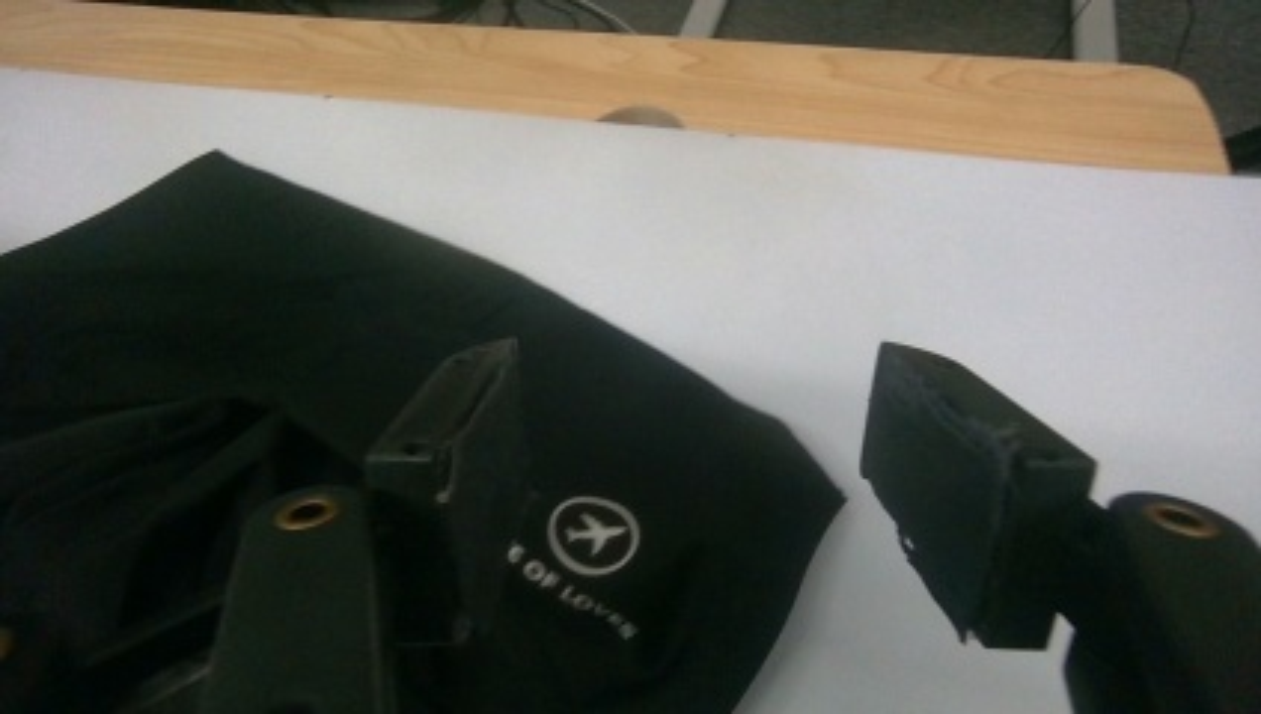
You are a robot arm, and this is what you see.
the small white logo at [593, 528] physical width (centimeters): 2.4
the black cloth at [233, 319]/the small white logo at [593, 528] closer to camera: small white logo
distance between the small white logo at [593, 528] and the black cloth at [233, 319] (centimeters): 16.1
